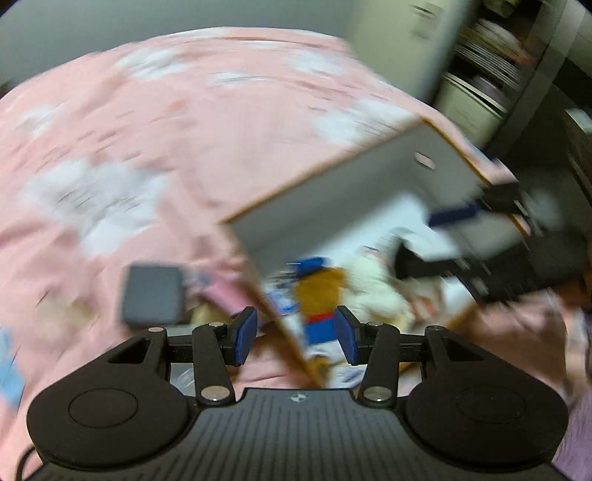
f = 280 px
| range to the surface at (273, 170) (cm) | 41.2 |
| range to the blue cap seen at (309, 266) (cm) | 30.3 |
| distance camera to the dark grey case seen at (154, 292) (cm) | 26.3 |
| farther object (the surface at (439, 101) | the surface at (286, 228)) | surface at (439, 101) |
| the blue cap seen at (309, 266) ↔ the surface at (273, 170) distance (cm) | 18.3 |
